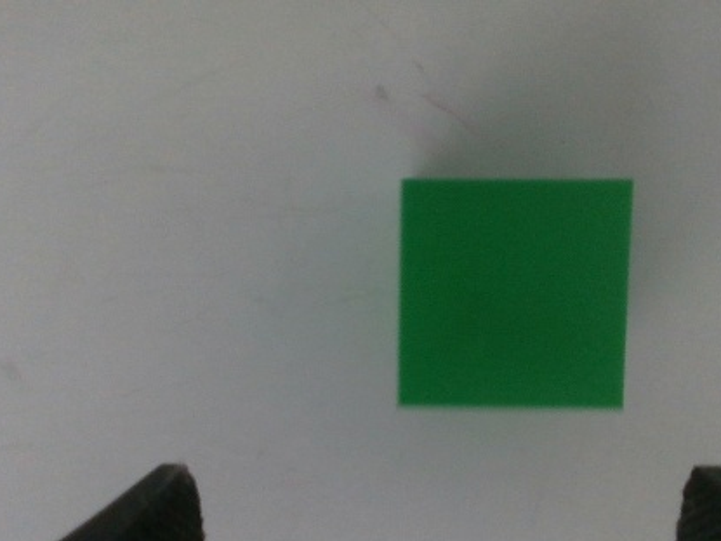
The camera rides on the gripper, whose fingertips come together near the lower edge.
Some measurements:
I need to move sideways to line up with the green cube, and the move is 18 mm to the right.
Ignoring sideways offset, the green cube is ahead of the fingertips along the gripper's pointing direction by 57 mm.
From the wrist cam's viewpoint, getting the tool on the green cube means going up.
